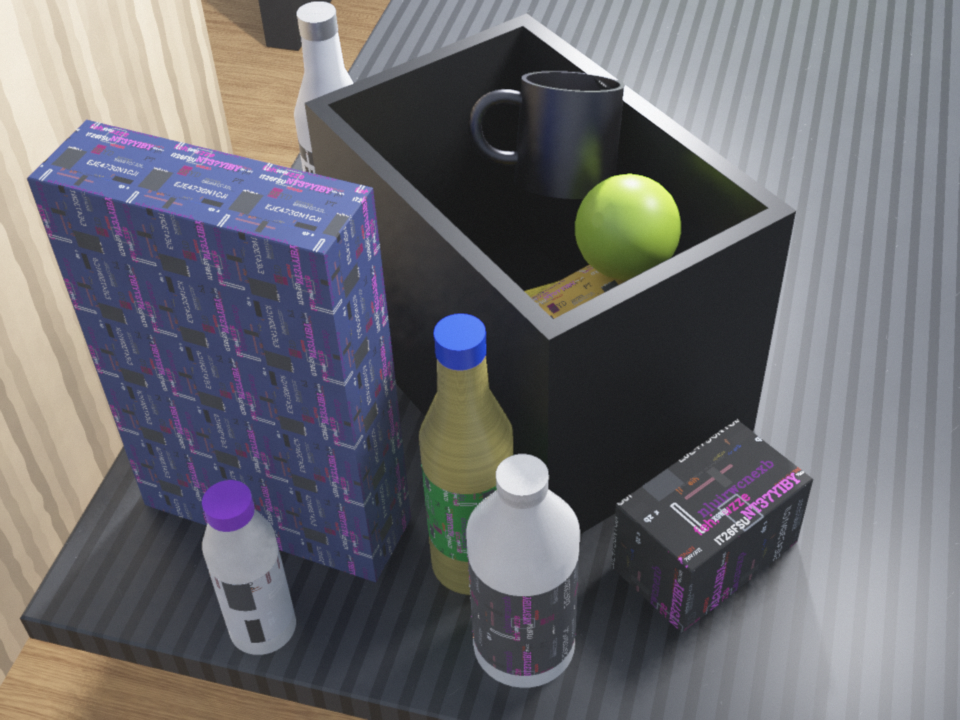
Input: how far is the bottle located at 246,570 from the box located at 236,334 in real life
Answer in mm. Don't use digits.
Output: one hundred fifty-one millimetres
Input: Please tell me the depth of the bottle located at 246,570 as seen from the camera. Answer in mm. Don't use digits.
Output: seven hundred ninety-eight millimetres
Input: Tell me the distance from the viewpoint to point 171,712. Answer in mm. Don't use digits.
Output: one thousand five hundred sixteen millimetres
